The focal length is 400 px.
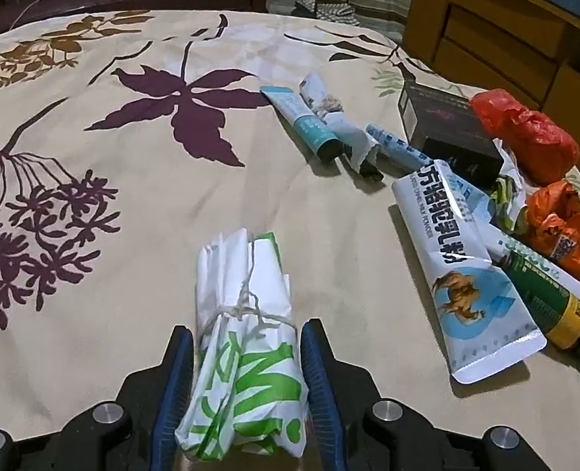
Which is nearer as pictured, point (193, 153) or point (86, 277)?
point (86, 277)

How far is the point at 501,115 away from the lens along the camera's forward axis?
0.25 m

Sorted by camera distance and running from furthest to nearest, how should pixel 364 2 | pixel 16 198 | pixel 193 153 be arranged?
1. pixel 364 2
2. pixel 193 153
3. pixel 16 198

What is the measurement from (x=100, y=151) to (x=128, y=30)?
28.1cm

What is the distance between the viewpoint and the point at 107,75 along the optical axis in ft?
0.85

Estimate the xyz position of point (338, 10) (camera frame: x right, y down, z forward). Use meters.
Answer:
(0.310, -1.289, 2.035)

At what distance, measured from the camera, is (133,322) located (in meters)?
0.13

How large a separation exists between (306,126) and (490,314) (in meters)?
0.14

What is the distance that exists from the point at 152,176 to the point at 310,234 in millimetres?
81

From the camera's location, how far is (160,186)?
18.2cm

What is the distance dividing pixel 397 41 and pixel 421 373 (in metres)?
2.59

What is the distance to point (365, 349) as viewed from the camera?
0.458ft

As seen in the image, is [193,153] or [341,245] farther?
[193,153]

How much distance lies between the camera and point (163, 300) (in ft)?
0.45

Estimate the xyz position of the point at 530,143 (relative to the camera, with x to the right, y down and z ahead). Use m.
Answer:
(0.168, -0.063, 0.234)

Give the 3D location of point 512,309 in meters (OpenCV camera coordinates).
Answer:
(0.090, 0.029, 0.140)

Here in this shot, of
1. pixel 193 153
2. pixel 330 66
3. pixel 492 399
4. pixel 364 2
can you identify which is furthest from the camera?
pixel 364 2

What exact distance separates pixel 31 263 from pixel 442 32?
205.3 centimetres

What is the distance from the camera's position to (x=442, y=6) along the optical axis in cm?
162.6

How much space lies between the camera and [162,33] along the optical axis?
37.9 centimetres

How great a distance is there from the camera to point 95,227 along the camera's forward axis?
6.16 inches

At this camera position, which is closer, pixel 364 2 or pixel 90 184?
pixel 90 184

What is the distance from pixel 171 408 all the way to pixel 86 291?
0.08m
